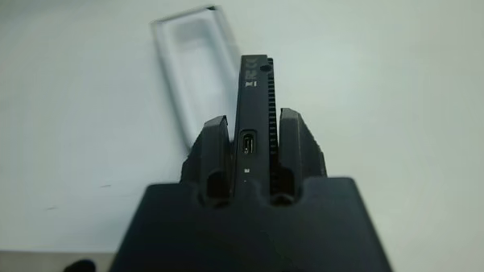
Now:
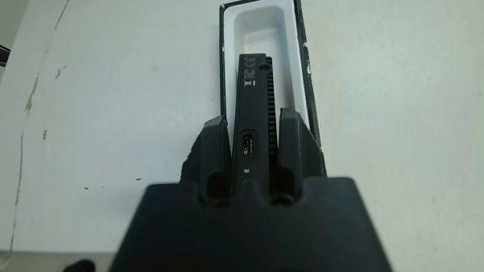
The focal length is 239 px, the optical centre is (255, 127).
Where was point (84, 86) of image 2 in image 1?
[28, 116]
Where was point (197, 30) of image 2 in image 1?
[135, 48]
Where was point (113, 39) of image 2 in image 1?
[52, 68]
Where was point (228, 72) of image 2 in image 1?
[173, 73]
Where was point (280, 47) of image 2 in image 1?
[212, 55]
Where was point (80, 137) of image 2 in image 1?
[35, 163]
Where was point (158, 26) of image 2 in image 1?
[96, 51]
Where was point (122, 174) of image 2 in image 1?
[88, 184]
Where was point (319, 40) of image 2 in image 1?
[240, 42]
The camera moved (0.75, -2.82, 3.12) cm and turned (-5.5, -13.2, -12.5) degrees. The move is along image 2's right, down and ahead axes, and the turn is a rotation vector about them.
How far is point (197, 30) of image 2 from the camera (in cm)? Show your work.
Same point in image 1: (135, 48)
Lens distortion: small
Corrected for the turn = (135, 48) rotated by (5.5, 13.2, 12.5) degrees = (215, 11)
Parallax in y = 11 − 30 = -19 px
Pixels from centre = 11 − 127 = -116 px
Depth = (focal length × move down − pixels from centre × move ahead) / parallax = (239 × (-2.82) − (-116) × 3.12) / (-19) = (-673.98 − (-361.92)) / (-19) = -312.06 / (-19) = 16.4 cm
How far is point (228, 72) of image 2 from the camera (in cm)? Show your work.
Same point in image 1: (173, 73)
Lens distortion: small
Corrected for the turn = (173, 73) rotated by (5.5, 13.2, 12.5) degrees = (245, 41)
Parallax in y = 41 − 72 = -31 px
Pixels from centre = 41 − 127 = -86 px
Depth = (focal length × move down − pixels from centre × move ahead) / parallax = (239 × (-2.82) − (-86) × 3.12) / (-31) = (-673.98 − (-268.32)) / (-31) = -405.66 / (-31) = 13.1 cm
